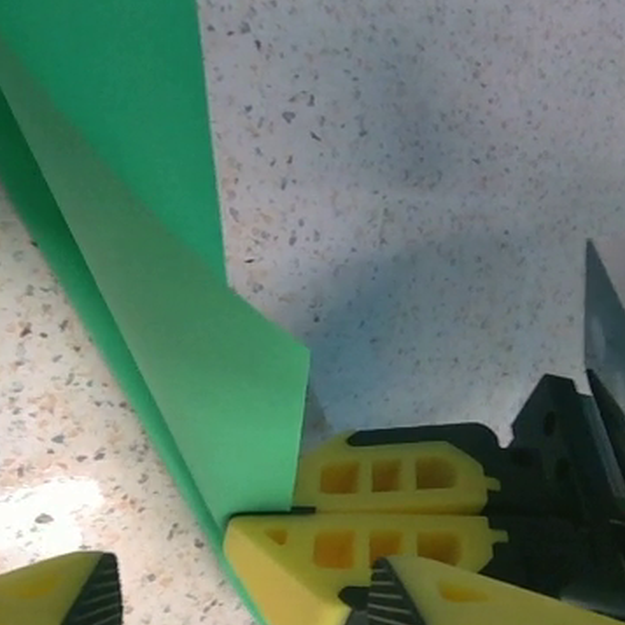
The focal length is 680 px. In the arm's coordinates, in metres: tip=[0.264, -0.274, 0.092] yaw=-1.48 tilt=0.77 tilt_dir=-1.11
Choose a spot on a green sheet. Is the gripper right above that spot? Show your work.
Green sheet: at (55, 21)
Where the gripper would land: (4, 429)
Gap right in the picture ≈ 0.017 m
Gap up in the picture ≈ 0.087 m
Picture right, in the arm's axes = (cos(yaw), sin(yaw)) = (cos(-1.48), sin(-1.48)) = (0.091, -0.996)
Picture up, in the arm's axes = (-sin(yaw), cos(yaw)) = (0.996, 0.091)
Move = gap right × picture right + gap up × picture up = 0.017 × (0.091, -0.996) + 0.087 × (0.996, 0.091) = (0.088, -0.009) m
New position = tip + move = (0.264, -0.274) + (0.088, -0.009) = (0.352, -0.283) m
Length of the move = √(0.088² + (-0.009)²) = 0.088 m
Lined up (within 0.02 m)? 0.088 ≥ 0.02, so no
